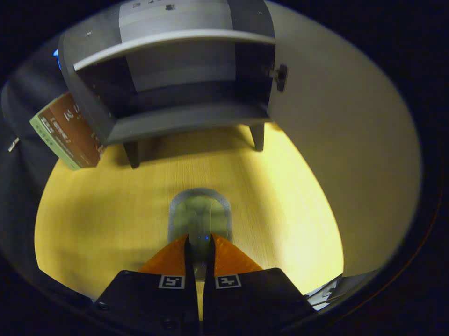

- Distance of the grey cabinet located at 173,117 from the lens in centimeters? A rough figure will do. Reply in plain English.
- From where the picture was taken, the grey cabinet located at 173,117 is about 28 cm away.
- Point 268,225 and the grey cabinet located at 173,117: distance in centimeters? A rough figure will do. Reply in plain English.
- The actual distance between point 268,225 and the grey cabinet located at 173,117 is close to 30 cm.
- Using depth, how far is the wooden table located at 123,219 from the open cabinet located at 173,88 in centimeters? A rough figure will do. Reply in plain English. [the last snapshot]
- Measured point to point, the wooden table located at 123,219 and the open cabinet located at 173,88 are 45 cm apart.
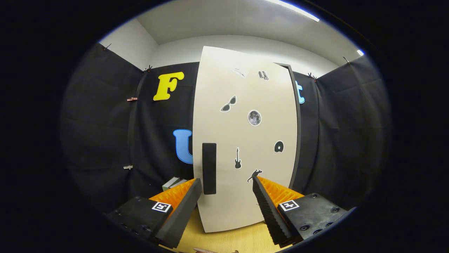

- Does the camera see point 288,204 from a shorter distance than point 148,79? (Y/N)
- Y.
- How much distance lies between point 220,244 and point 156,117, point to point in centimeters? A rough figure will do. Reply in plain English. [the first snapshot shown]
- The Euclidean distance from point 220,244 to point 156,117 measures 29 cm.
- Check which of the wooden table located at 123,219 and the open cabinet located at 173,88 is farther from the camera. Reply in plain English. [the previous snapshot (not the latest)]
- Comparing the wooden table located at 123,219 with the open cabinet located at 173,88, the object at greater depth is the open cabinet.
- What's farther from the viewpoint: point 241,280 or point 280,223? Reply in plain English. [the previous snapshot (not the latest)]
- Measured from the camera, the farther of point 241,280 and point 280,223 is point 280,223.
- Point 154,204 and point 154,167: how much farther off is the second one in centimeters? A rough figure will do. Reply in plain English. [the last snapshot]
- The depth offset of point 154,167 relative to point 154,204 is 74 cm.
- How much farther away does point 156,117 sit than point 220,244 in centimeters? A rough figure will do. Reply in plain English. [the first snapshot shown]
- Along the depth axis, point 156,117 lies beyond point 220,244 by 16 cm.
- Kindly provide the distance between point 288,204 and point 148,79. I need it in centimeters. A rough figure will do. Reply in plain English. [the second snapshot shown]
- The direct distance between point 288,204 and point 148,79 works out to 136 cm.
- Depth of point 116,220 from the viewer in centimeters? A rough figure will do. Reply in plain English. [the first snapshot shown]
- Point 116,220 has a depth from the camera of 25 cm.
